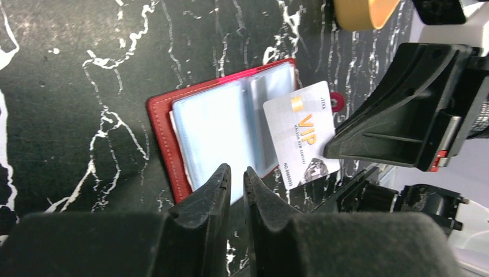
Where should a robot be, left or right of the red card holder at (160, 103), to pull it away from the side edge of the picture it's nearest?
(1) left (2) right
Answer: 2
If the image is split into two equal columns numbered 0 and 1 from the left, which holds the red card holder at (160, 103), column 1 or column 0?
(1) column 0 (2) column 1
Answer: 1
